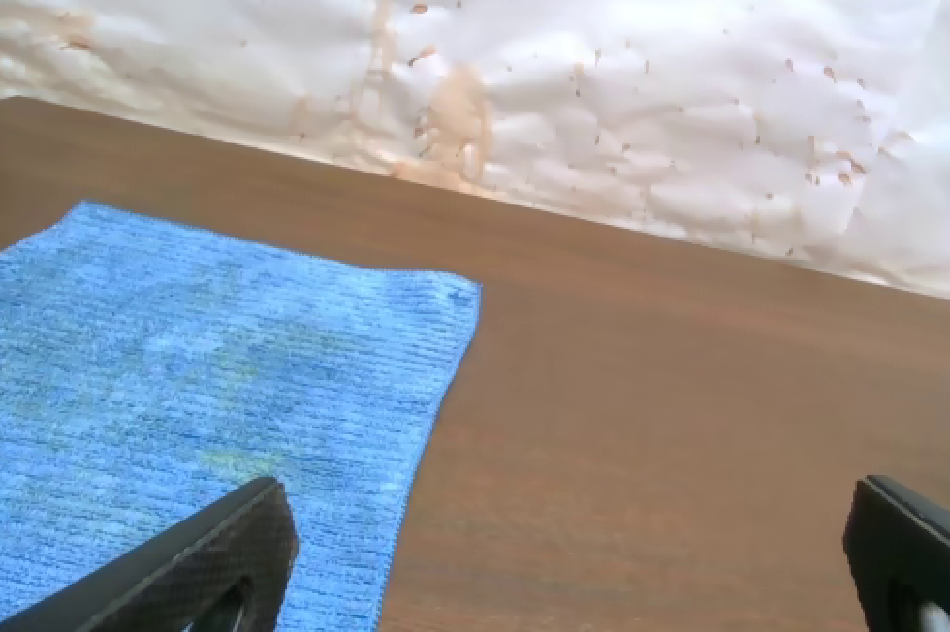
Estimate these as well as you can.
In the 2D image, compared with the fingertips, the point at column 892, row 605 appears lower.
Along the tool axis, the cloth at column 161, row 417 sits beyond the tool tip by 6.4 in.
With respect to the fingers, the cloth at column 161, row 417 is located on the left.
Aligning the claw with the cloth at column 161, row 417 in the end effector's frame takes 8.0 in to the left and 4.8 in down.
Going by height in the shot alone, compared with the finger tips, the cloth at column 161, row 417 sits higher.
